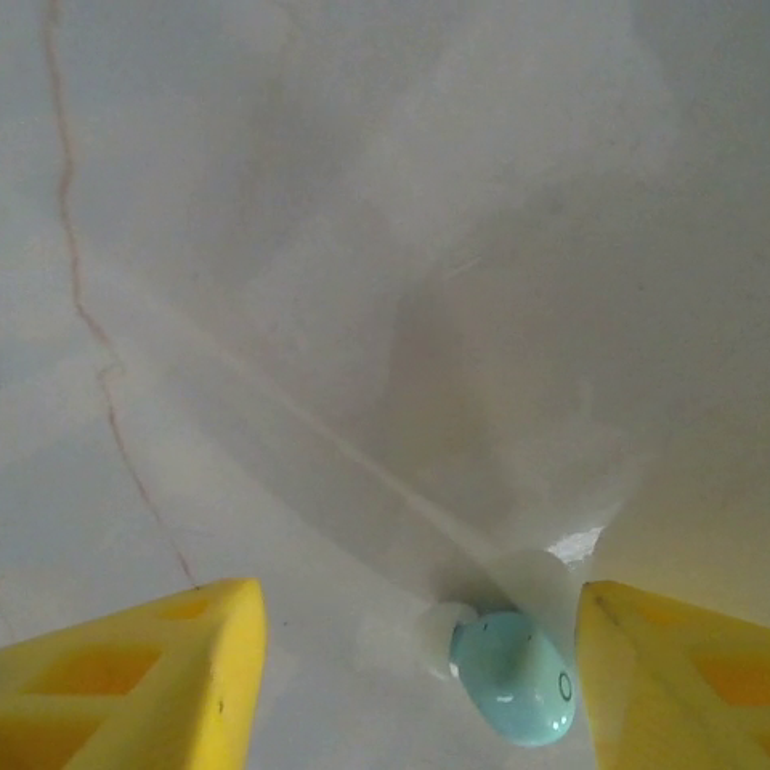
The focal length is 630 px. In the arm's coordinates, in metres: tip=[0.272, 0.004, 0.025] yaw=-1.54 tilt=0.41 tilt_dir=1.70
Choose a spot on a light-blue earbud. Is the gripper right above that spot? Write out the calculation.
Light-blue earbud: at (515, 674)
Going straight down, the gripper lands at: (451, 556)
Gap right in the image ≈ 0.015 m
Gap up in the image ≈ -0.009 m
Image right, in the arm's axes = (cos(yaw), sin(yaw)) = (cos(-1.54), sin(-1.54)) = (0.031, -1.000)
Image up, in the arm's axes = (-sin(yaw), cos(yaw)) = (1.000, 0.031)
Move = gap right * image right + gap up * image up = 0.015 * (0.031, -1.000) + (-0.009) * (1.000, 0.031) = (-0.009, -0.015) m
Target = tip + move = (0.272, 0.004) + (-0.009, -0.015) = (0.263, -0.011) m
Distance to move = sqrt((-0.009)^2 + (-0.015)^2) = 0.017 m
Lined up (within 0.02 m)? 0.017 < 0.02, so yes
